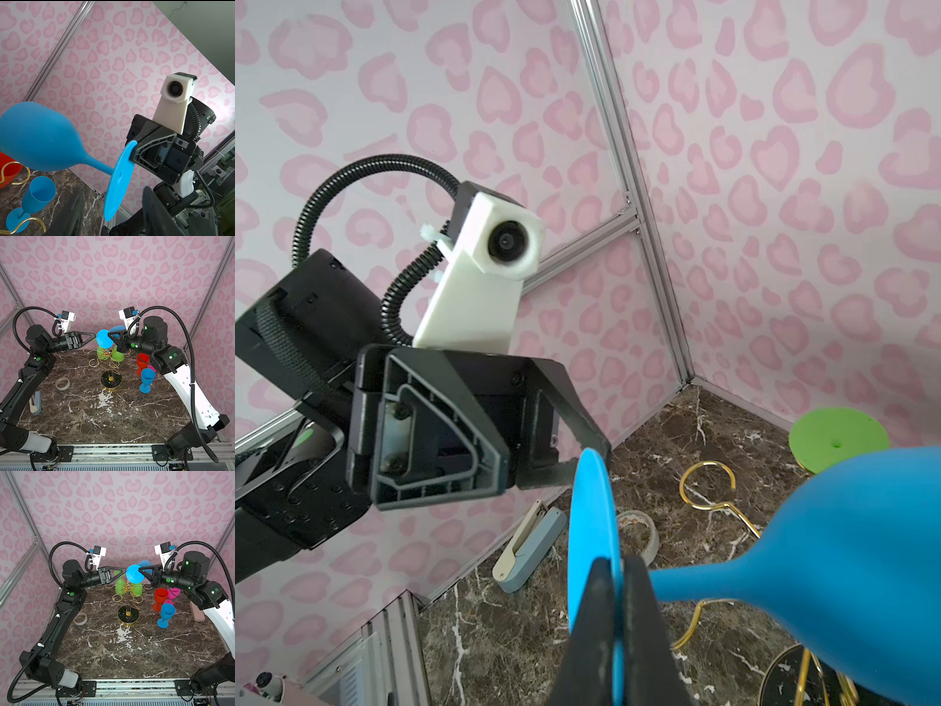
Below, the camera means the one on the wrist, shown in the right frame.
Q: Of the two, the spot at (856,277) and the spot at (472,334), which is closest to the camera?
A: the spot at (472,334)
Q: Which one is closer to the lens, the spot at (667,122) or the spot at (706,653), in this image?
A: the spot at (706,653)
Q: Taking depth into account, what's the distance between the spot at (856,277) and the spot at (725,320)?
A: 0.280 m
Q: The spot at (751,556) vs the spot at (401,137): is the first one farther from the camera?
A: no
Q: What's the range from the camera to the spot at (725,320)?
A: 0.765 m
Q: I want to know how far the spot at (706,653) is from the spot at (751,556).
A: 0.499 m
